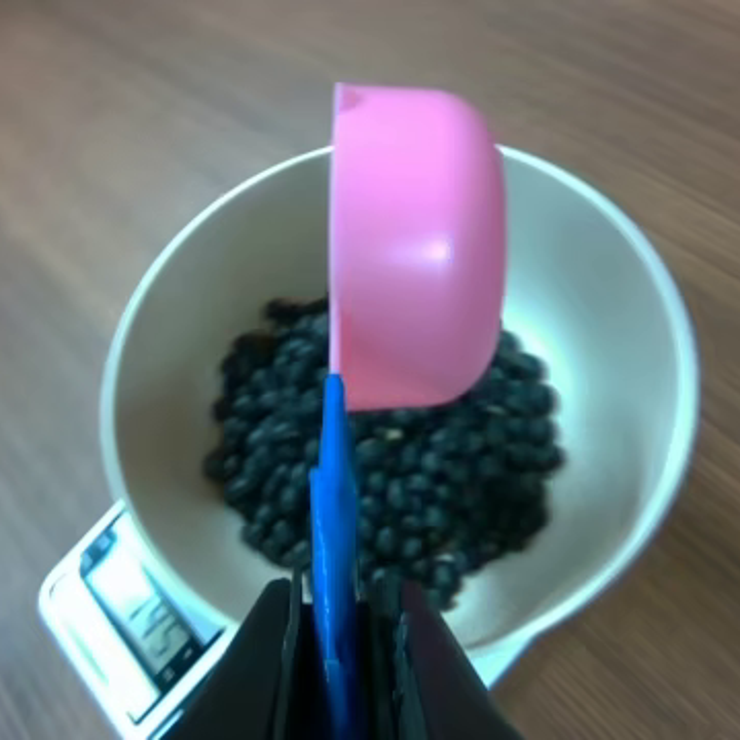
(1) open gripper how much for the pink scoop in cm? Round it.
Solution: Looks like 4 centimeters.
(2) Estimate the actual length of the pink scoop. Give it in cm. Round it.
Solution: Looks like 7 centimeters.
(3) In terms of distance to the camera, which is greater: the pink scoop or the scale?
Solution: The scale lies farther out.
(4) Could you estimate how far the white bowl is from the camera in cm? Round it.
Solution: The white bowl sits about 22 centimeters away.
(5) Distance, the pink scoop near [418, 196] to the white bowl near [595, 317] in cm? Round it.
Solution: Looks like 11 centimeters.
